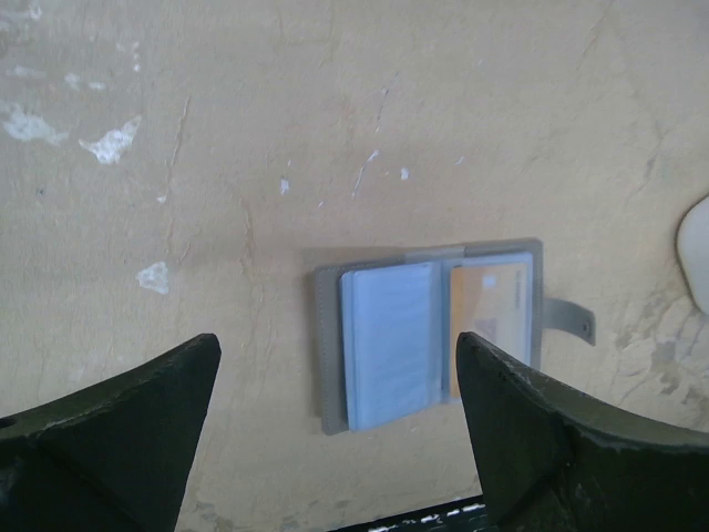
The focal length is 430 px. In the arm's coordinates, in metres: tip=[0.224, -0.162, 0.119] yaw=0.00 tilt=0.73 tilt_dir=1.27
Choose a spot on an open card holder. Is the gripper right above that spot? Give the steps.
Open card holder: pixel (327, 345)
Going straight down, the gripper lands at: (295, 288)
Error right in the picture: about 0.019 m
Error up in the picture: about -0.035 m
Picture right, in the arm's axes = (cos(yaw), sin(yaw)) = (cos(0.00), sin(0.00)) = (1.000, 0.000)
Picture up, in the arm's axes = (-sin(yaw), cos(yaw)) = (0.000, 1.000)
Move = error right * picture right + error up * picture up = 0.019 * (1.000, 0.000) + (-0.035) * (0.000, 1.000) = (0.019, -0.035) m
Goal = tip + move = (0.224, -0.162) + (0.019, -0.035) = (0.243, -0.197) m
Length of the move = sqrt(0.019^2 + (-0.035)^2) = 0.040 m
Lined up (within 0.02 m)? 0.040 >= 0.02, so no
